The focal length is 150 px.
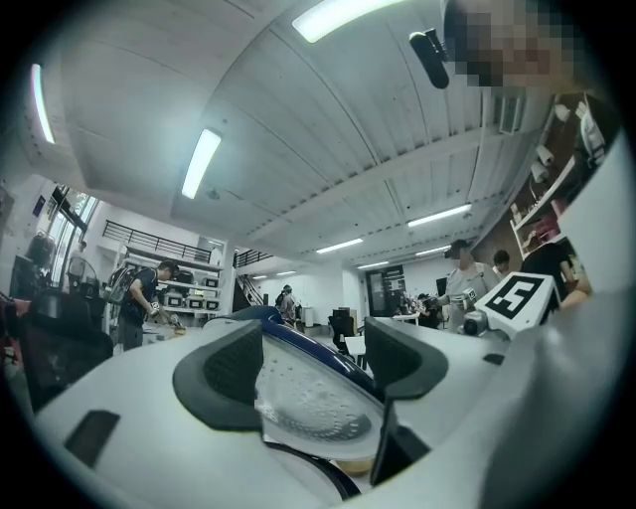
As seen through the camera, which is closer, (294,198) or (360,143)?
(360,143)

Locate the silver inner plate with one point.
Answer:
[313, 404]

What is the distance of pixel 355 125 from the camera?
1.29 metres

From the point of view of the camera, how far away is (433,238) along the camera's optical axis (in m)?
3.91

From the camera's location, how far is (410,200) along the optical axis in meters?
2.42

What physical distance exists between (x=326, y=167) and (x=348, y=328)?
2.69 metres

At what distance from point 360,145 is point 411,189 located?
4.191 ft

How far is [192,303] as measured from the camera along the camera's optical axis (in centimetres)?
213.6

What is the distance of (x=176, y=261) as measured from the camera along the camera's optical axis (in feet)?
7.04

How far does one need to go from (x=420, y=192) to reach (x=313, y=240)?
8.880ft

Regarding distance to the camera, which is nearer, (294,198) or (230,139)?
(230,139)

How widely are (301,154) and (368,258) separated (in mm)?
4228

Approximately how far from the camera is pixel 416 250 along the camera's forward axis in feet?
14.13

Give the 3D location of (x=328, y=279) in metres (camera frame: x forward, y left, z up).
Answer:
(4.820, -0.430, -1.003)

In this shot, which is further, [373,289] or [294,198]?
[373,289]

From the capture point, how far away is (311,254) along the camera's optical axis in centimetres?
495.1

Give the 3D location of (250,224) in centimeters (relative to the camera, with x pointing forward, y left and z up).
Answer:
(314.4, 141.9, 55.3)

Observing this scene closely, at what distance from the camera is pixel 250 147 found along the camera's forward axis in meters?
1.48
